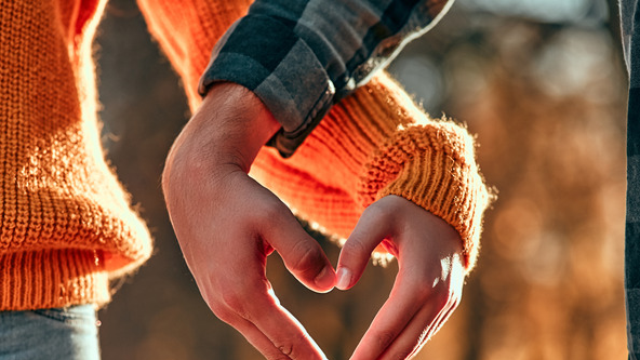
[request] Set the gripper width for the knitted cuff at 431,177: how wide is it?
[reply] 7.1 centimetres
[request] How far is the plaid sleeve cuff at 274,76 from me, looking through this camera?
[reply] 72.6 centimetres
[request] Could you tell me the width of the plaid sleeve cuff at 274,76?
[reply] 8.0 centimetres
